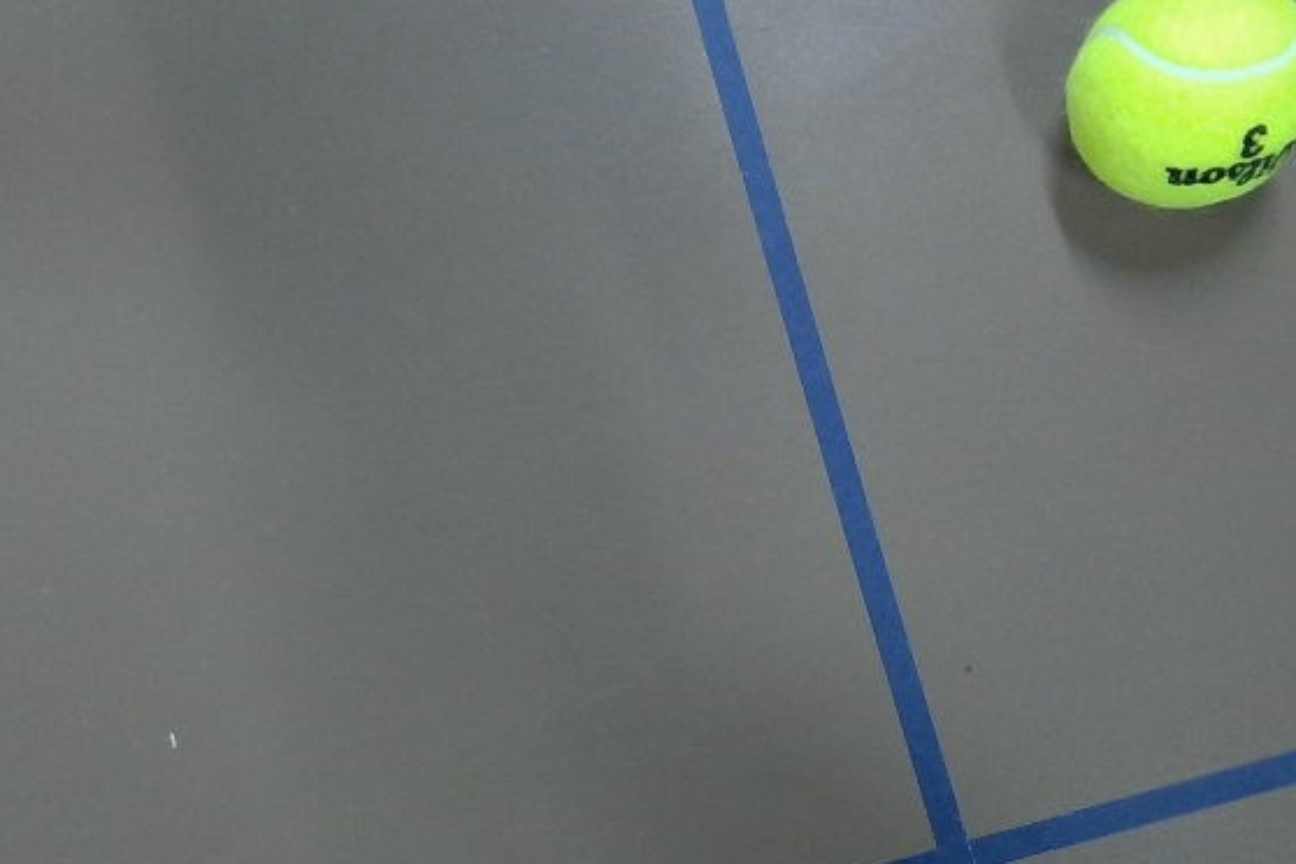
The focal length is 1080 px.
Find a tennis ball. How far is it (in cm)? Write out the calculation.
Position in the image: (1197, 77)
Endpoints: (1112, 4), (1276, 168)
Size in pixels = sqrt((1276 - 1112)**2 + (168 - 4)**2) = 232 px
Physical size ~ 6.5 cm
Distance from the camera = focal length * physical size / size in pixels = 1080 * 6.5 / 232 = 30.3 cm
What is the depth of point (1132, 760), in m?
0.340
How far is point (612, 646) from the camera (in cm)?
35.8
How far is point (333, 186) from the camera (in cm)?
37.1
